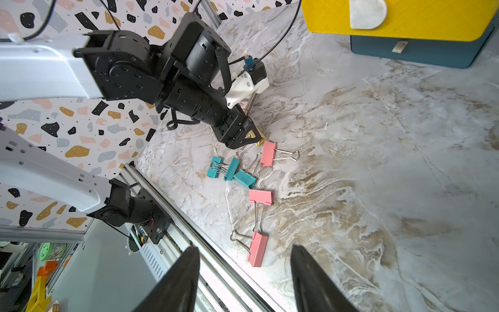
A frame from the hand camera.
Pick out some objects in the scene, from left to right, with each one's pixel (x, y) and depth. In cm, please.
orange plastic object: [50, 266], 67.9 cm
teal binder clip: [212, 172], 43.9 cm
teal binder clip: [231, 170], 40.3 cm
teal binder clip: [244, 178], 38.6 cm
pink binder clip: [258, 245], 30.9 cm
pink binder clip: [263, 197], 34.4 cm
pink binder clip: [267, 159], 37.6 cm

